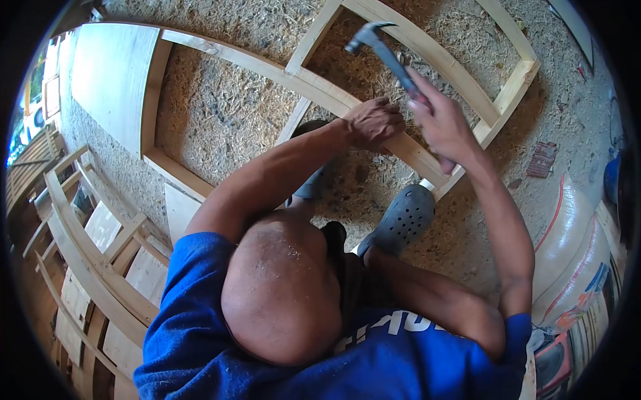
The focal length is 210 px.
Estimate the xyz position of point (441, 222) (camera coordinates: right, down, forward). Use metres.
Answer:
(0.412, 0.080, 0.609)

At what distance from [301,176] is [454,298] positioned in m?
0.30

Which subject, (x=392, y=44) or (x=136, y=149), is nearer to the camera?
(x=392, y=44)

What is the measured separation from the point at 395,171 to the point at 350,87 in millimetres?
256

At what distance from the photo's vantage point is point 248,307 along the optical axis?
130mm

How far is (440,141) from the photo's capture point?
9.59 inches

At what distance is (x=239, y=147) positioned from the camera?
552 millimetres

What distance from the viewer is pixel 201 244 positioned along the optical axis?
17.3 cm

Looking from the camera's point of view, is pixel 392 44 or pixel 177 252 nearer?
pixel 177 252

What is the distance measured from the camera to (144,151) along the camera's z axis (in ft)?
1.81

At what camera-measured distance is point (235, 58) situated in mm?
349

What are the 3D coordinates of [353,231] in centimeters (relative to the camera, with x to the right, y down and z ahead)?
(10.7, 10.5, 66.8)

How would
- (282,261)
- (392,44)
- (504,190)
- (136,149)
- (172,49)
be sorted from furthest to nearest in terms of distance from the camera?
1. (136,149)
2. (172,49)
3. (392,44)
4. (504,190)
5. (282,261)

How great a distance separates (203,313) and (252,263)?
68 mm

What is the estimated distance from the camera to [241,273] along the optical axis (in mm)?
146

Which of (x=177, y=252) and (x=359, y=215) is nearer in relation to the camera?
(x=177, y=252)

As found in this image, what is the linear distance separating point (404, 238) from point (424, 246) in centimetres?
28.0

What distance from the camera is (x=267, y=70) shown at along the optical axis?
0.36 metres

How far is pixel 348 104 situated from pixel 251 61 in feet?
0.76

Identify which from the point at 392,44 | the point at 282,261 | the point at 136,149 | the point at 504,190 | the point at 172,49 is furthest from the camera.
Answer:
the point at 136,149

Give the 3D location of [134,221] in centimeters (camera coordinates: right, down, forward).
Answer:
(-105.7, 13.0, 80.2)

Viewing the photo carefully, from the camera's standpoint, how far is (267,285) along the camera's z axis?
0.455 ft

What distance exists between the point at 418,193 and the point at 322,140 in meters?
0.27
